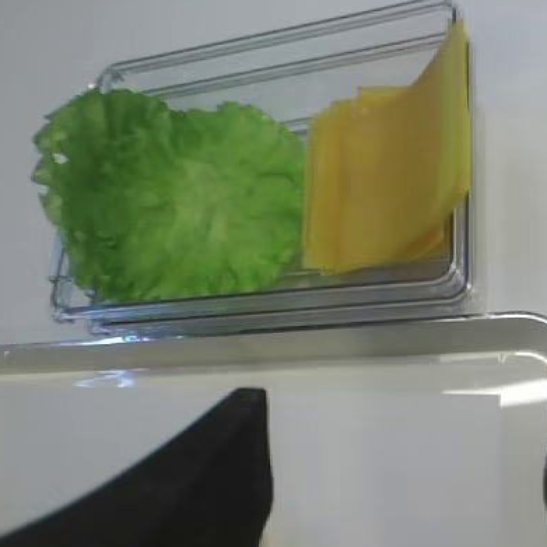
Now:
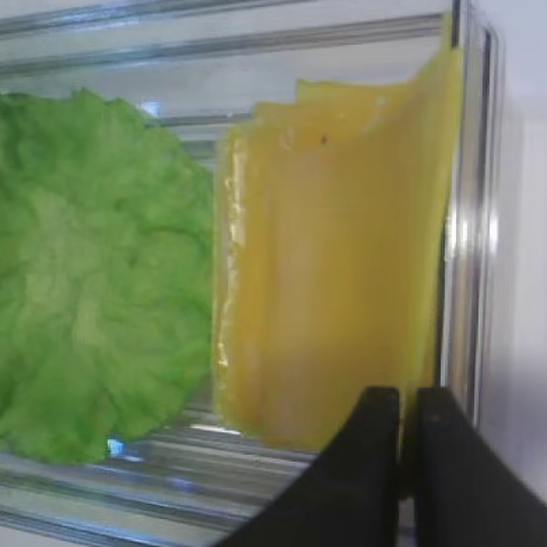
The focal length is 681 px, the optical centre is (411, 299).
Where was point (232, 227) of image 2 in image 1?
[318, 163]
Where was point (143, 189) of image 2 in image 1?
[258, 154]
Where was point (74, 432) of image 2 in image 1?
[207, 291]
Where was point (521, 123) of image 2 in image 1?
[483, 115]
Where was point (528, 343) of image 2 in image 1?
[494, 229]
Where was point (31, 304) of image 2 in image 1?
[179, 223]
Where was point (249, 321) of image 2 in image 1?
[329, 209]
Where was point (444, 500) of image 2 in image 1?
on the gripper
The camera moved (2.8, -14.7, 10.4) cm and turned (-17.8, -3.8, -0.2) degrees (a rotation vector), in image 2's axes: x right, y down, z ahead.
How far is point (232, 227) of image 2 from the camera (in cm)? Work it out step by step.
Match in image 1: (318, 163)
Lens distortion: small
With the camera's turn undone = (318, 163) rotated by (17.8, 3.8, 0.2) degrees = (356, -78)
Parallax in y = -78 - 227 = -305 px
Pixels from centre = -78 - 299 = -377 px
Depth = (focal length · move down - pixels from centre · move ahead) / parallax = (681 · (-14.7) - (-377) · 10.4) / (-305) = (-10010.7 - (-3920.8)) / (-305) = -6089.9 / (-305) = 20.0 cm
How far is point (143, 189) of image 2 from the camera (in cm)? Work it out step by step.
Match in image 1: (258, 154)
Lens distortion: small
With the camera's turn undone = (258, 154) rotated by (17.8, 3.8, 0.2) degrees = (290, -88)
Parallax in y = -88 - 189 = -277 px
Pixels from centre = -88 - 299 = -387 px
Depth = (focal length · move down - pixels from centre · move ahead) / parallax = (681 · (-14.7) - (-387) · 10.4) / (-277) = (-10010.7 - (-4024.8)) / (-277) = -5985.9 / (-277) = 21.6 cm
